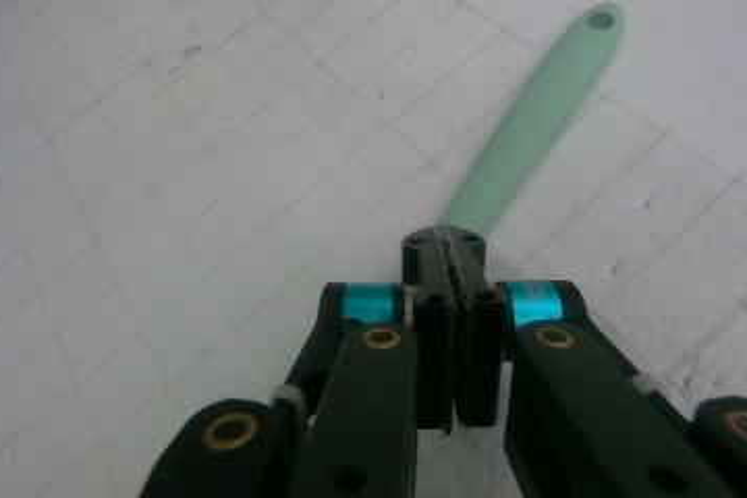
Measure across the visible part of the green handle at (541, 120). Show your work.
Actual size ~ 1.6 cm
Edge pixels: (514, 102), (560, 134)
Size in pixels = sqrt((560 - 514)**2 + (134 - 102)**2) = 56 px
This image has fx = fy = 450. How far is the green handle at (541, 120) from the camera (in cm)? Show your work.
Depth = focal length * actual size / size in pixels = 450 * 1.6 / 56 = 12.9 cm
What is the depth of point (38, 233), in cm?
15.5
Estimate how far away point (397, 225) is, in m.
0.124
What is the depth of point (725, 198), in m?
0.106
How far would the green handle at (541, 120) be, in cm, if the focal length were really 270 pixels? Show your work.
Depth = focal length * actual size / size in pixels = 270 * 1.6 / 56 = 7.7 cm
